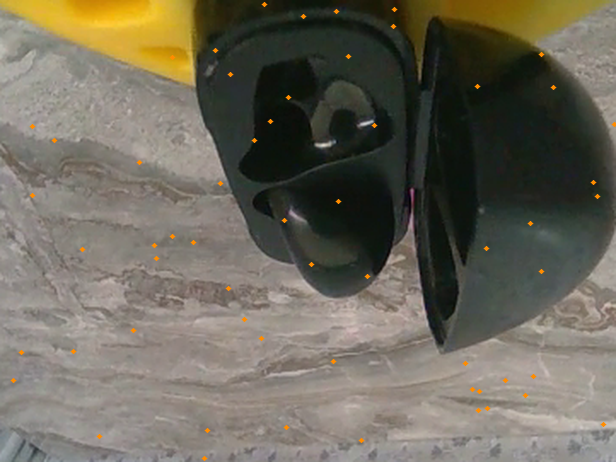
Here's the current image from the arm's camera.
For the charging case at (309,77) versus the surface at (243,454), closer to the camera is the charging case at (309,77).
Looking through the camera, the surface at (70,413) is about 700 mm away.
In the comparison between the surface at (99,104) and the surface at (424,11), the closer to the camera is the surface at (424,11).
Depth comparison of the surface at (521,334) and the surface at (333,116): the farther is the surface at (521,334).
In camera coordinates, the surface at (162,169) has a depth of 399 mm.
